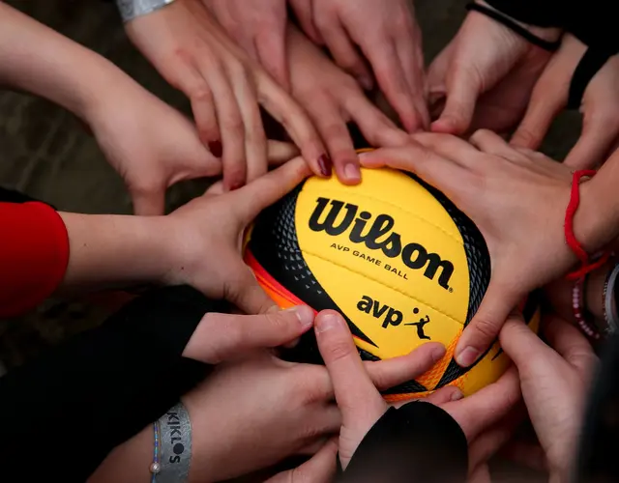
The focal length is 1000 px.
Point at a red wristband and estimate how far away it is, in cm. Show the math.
Position in the image: (570, 234)
Edge pixels: (574, 172), (584, 275)
Apparent size = sqrt((584 - 574)^2 + (275 - 172)^2) = 103 px
Physical size ≈ 6.6 cm
Depth = focal length * physical size / apparent size = 1000 * 6.6 / 103 = 64.1 cm
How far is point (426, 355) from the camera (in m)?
0.62
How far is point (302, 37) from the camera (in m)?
0.76
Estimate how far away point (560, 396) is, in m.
0.62
